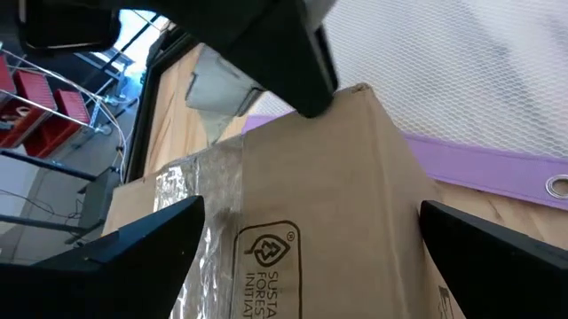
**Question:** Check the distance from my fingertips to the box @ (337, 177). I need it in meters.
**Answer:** roughly 0.023 meters

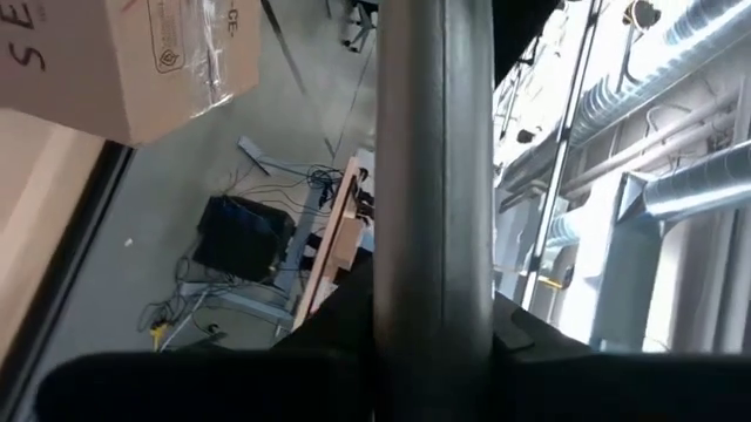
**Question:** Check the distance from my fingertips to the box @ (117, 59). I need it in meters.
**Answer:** roughly 0.216 meters

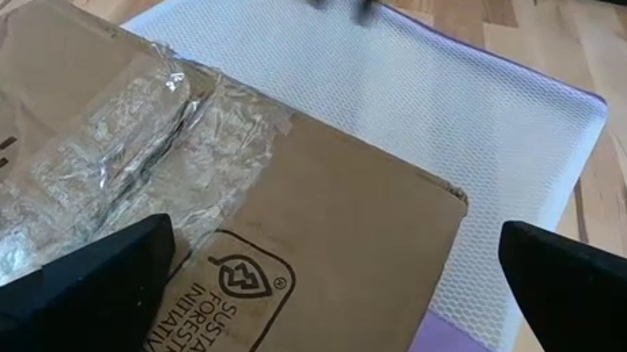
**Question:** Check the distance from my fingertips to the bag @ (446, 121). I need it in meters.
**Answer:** roughly 0.240 meters

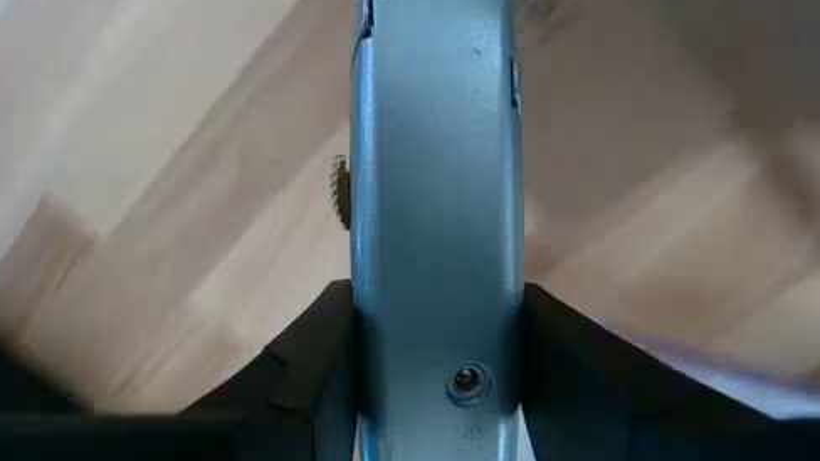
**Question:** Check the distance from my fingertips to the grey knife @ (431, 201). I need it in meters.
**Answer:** roughly 0.027 meters

